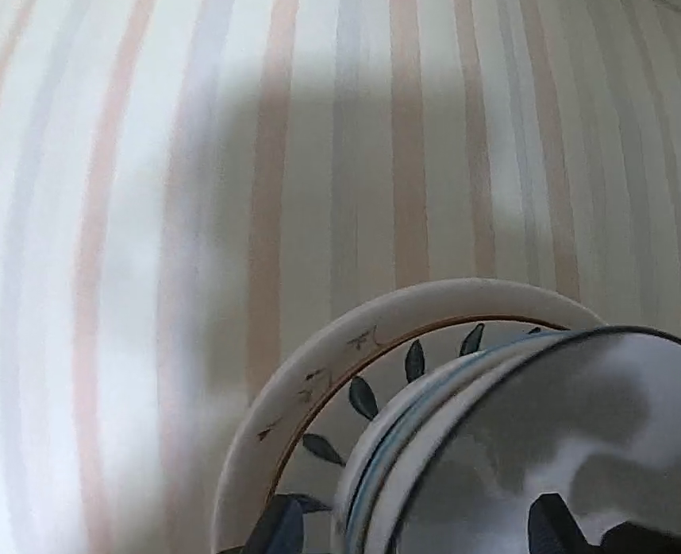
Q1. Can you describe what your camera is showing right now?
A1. I see a stack of round dishes, the bottom one decorated with leaves, on a striped surface, with the dark tips of my gripper at the bottom edge.

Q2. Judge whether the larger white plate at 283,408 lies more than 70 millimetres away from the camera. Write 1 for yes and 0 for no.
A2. 1

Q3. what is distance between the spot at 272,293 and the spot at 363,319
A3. approximately 52 millimetres

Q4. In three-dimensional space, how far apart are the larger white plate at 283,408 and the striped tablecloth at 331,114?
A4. approximately 134 millimetres

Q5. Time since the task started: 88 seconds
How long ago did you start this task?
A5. I started this task 88 seconds ago.

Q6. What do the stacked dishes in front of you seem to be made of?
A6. They look like they are made of glazed ceramic.

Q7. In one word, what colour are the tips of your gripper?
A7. Black

